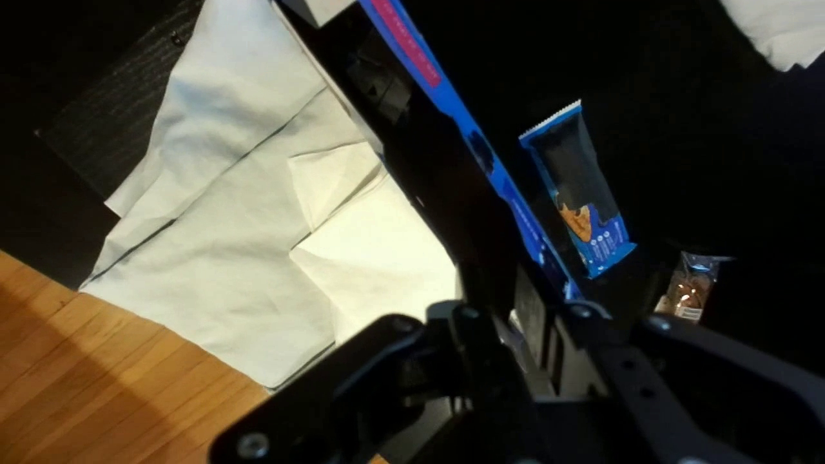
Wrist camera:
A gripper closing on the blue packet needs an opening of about 0.044 metres.
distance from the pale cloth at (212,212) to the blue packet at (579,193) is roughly 0.270 metres
